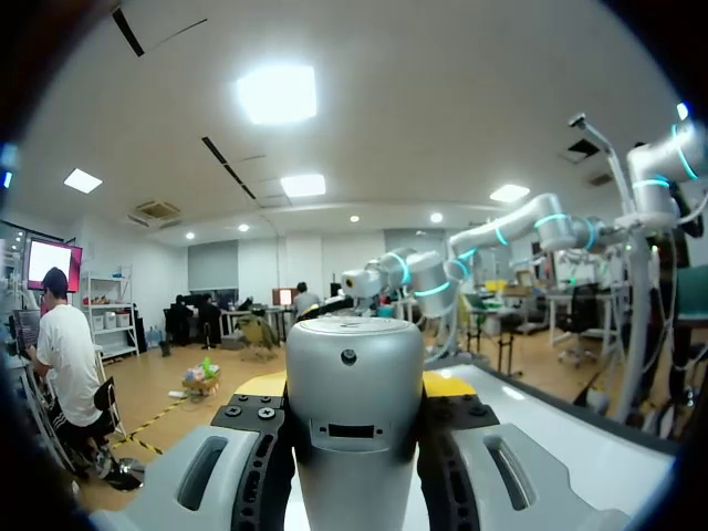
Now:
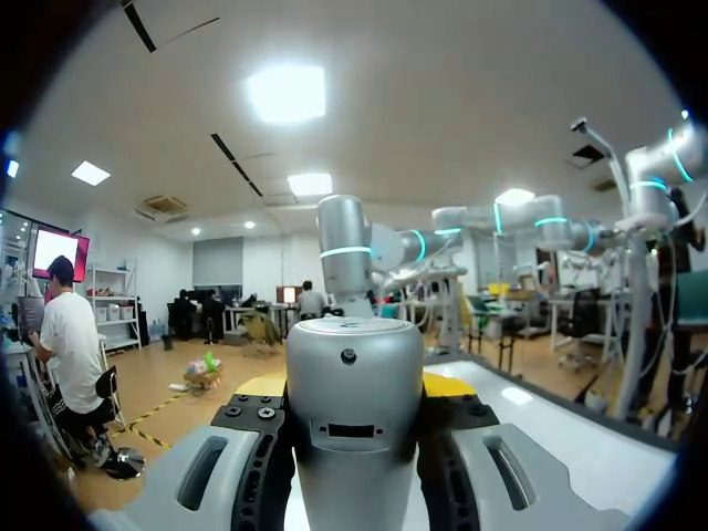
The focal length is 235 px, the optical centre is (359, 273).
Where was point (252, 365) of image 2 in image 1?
[250, 369]
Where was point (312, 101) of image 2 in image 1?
[304, 101]
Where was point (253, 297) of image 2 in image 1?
[249, 300]
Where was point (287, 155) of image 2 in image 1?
[279, 157]
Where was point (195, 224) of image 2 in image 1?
[189, 228]
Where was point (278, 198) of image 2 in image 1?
[271, 200]
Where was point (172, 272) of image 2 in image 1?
[167, 278]
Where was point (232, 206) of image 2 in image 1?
[226, 209]
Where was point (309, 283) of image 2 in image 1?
[303, 285]
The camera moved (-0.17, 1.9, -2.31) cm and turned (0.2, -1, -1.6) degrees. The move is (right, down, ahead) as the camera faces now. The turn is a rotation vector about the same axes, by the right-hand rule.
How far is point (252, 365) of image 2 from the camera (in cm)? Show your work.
Same point in image 1: (250, 369)
Lens distortion: too large to triangulate
Depth ≈ 293.8 cm
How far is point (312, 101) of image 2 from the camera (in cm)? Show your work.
Same point in image 1: (304, 101)
Lens distortion: too large to triangulate
Depth ≈ 154.6 cm
